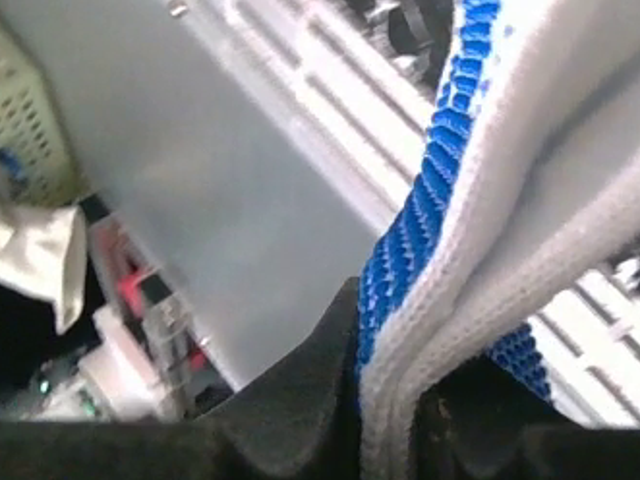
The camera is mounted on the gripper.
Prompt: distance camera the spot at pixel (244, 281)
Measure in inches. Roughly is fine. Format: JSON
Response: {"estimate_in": 22}

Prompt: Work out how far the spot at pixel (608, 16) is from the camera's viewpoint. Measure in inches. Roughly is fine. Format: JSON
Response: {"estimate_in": 3}

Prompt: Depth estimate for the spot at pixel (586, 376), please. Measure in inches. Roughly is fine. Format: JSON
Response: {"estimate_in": 11}

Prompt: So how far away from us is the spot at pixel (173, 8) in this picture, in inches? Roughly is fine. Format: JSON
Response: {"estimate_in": 15}

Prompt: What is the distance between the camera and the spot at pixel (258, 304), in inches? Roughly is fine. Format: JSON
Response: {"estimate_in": 22}

